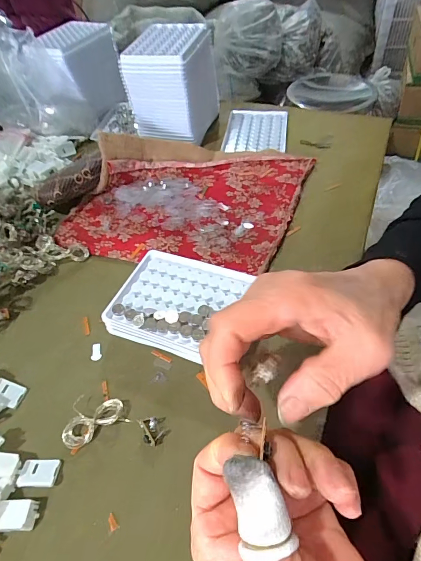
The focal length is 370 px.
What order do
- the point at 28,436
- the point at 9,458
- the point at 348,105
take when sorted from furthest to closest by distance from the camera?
the point at 348,105 → the point at 28,436 → the point at 9,458

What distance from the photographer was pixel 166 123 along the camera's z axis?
21.60 inches

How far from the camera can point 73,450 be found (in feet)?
0.957

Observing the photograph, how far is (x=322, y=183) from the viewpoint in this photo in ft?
1.605

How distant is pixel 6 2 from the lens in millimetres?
886

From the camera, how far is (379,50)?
2.280m

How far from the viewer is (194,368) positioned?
32.7cm

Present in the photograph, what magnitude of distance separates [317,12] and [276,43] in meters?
0.205

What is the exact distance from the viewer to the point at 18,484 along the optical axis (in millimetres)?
273

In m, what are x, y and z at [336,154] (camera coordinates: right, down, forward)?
(0.183, -0.183, 0.537)

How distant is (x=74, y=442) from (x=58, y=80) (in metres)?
0.531

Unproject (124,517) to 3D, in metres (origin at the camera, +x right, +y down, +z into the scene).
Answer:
(-0.061, 0.168, 0.262)

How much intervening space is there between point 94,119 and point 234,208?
1.068ft

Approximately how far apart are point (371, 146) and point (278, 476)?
512 mm

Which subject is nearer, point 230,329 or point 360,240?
point 230,329

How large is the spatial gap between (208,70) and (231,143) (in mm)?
121

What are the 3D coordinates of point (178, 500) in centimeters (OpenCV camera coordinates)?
(-2.3, 15.8, 26.6)

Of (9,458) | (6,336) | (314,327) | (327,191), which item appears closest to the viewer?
(314,327)

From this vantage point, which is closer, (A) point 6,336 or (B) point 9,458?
(B) point 9,458

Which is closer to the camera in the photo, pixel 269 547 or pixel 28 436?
pixel 269 547

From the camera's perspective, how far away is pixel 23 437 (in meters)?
0.305

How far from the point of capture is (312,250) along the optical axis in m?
0.417

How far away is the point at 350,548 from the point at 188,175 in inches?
17.32
